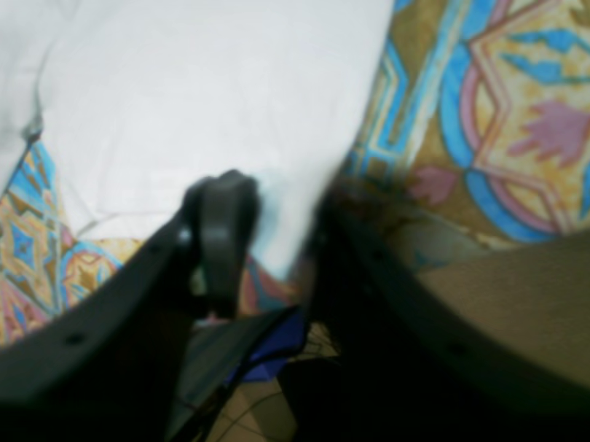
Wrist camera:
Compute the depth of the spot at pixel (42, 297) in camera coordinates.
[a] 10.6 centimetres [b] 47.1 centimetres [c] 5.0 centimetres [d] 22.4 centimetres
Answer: d
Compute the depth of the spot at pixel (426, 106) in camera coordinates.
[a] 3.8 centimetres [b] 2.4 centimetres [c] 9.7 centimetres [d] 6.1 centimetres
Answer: c
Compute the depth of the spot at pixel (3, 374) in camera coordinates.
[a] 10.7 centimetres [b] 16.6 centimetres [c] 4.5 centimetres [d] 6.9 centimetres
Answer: c
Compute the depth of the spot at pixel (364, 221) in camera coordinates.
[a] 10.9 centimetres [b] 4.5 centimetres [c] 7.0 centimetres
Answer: a
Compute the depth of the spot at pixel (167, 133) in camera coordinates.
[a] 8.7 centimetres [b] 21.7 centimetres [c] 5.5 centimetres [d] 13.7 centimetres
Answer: d
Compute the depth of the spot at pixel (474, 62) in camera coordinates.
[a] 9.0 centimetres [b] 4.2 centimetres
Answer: a
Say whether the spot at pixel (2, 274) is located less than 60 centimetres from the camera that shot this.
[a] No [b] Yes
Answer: b
